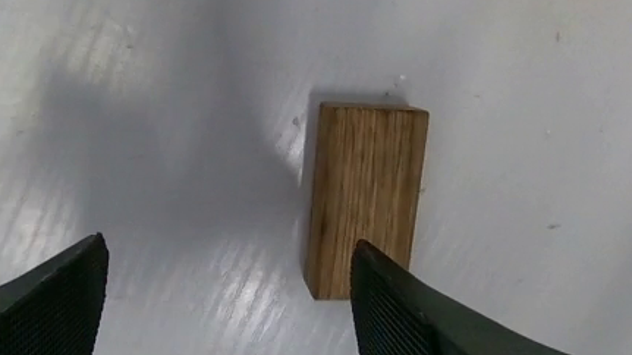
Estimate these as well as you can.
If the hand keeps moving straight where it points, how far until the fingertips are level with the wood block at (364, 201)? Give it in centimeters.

2.2

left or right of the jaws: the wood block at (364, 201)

right

